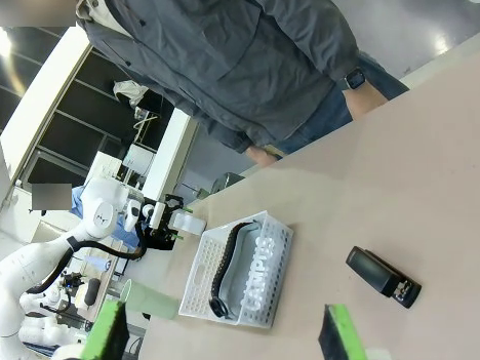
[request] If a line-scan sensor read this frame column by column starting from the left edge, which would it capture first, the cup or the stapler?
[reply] the cup
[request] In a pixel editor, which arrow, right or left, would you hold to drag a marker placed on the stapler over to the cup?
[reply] left
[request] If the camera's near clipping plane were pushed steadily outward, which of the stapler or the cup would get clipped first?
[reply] the stapler
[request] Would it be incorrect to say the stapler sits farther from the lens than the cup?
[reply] yes
